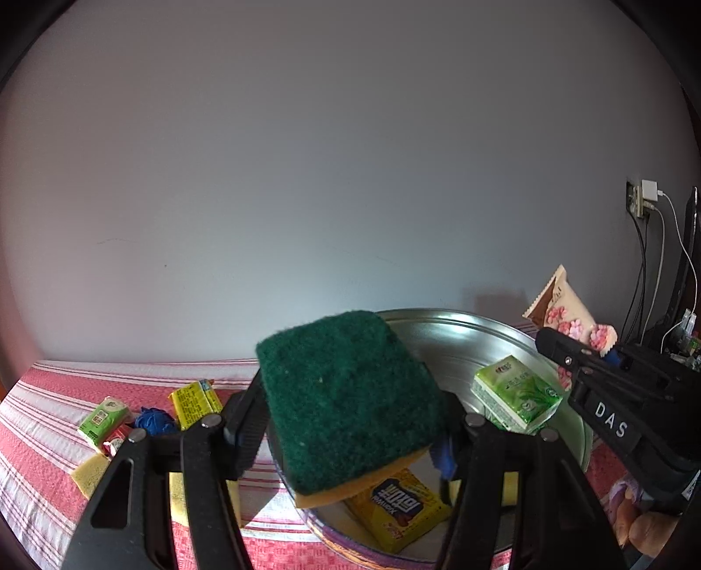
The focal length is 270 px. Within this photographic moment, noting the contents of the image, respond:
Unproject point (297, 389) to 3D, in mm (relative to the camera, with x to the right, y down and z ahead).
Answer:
(-17, 33, 95)

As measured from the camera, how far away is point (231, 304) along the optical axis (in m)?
0.348

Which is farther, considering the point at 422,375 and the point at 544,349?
the point at 544,349

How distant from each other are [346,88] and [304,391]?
0.949 feet

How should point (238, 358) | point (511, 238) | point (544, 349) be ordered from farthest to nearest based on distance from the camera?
point (238, 358)
point (511, 238)
point (544, 349)

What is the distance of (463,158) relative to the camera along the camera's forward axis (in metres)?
0.263

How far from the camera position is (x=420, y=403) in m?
0.092

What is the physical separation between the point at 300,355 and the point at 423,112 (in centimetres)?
28.3

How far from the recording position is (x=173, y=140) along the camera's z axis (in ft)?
0.791

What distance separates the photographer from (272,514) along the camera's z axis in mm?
165

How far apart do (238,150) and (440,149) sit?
9.03 inches

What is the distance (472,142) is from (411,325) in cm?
23.3

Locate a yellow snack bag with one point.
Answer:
[399,505]

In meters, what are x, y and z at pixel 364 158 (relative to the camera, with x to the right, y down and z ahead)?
(0.023, -0.155, 0.269)

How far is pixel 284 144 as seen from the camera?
259mm

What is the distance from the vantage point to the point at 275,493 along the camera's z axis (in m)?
0.185

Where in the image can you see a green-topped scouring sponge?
[345,398]

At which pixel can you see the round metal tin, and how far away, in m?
(460, 333), 0.297 m

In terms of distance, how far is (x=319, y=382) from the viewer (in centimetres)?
9.7
